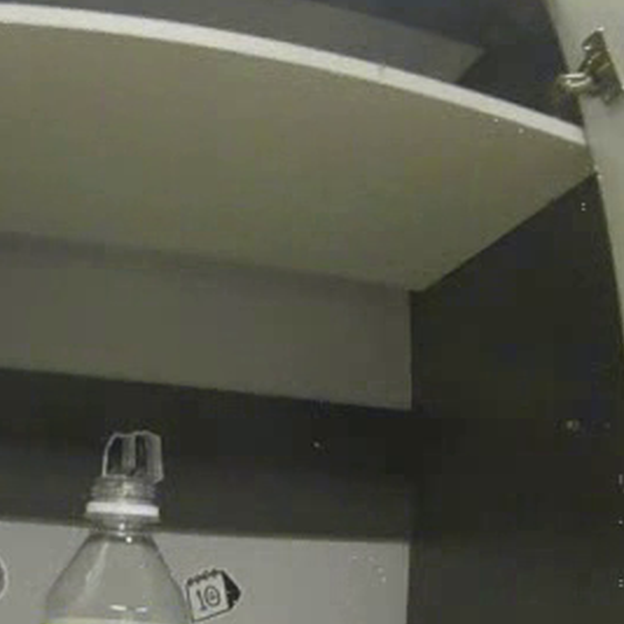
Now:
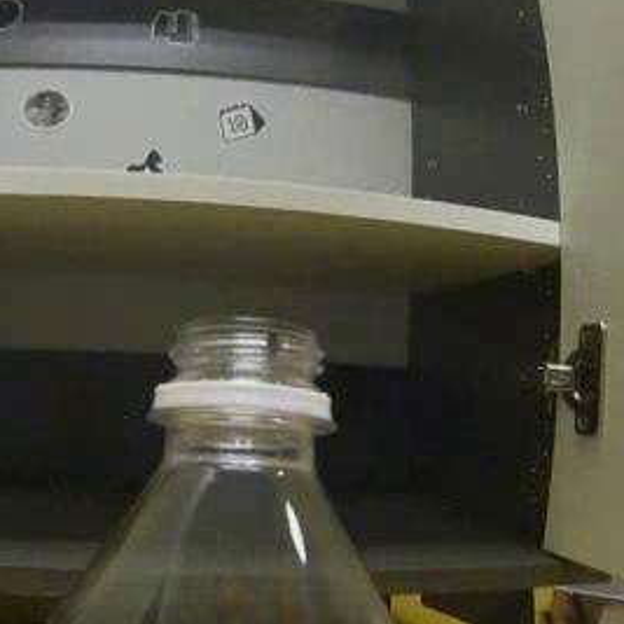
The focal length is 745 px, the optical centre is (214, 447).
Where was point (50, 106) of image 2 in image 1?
out of view
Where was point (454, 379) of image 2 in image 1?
out of view
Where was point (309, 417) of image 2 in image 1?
moved
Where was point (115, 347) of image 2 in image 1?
out of view
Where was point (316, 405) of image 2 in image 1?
moved
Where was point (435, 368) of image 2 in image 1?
out of view
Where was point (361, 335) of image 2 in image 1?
out of view
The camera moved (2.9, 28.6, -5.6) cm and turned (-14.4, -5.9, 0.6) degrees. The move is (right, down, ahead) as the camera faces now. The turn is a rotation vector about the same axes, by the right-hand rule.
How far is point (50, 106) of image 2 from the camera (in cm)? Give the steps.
Match in image 1: out of view, so can't triangulate
Depth by eye ~ 53.7 cm
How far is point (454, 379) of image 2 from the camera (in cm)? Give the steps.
Match in image 1: out of view, so can't triangulate
Depth by eye ~ 49.0 cm
